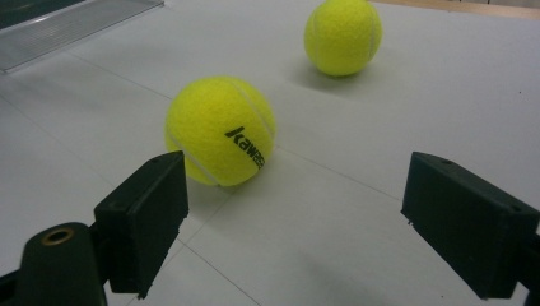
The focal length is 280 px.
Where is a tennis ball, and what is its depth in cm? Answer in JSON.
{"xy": [219, 123], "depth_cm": 14.2}
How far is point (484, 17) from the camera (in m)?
0.326
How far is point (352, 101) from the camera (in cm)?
23.6
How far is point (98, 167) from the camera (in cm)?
20.9
